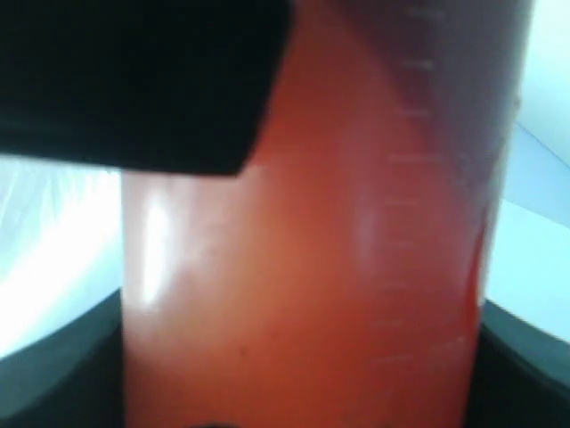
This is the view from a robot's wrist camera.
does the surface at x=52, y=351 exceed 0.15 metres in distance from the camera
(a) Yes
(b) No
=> (b)
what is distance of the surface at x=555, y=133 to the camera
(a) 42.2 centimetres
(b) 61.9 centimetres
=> (a)
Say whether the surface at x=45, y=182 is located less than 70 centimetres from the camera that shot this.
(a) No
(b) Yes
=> (b)
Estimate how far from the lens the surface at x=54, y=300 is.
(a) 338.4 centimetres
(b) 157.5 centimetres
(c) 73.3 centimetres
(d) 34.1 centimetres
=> (d)
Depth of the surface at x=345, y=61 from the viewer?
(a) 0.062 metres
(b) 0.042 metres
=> (a)
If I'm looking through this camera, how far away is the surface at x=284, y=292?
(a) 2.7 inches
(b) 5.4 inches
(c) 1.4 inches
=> (a)
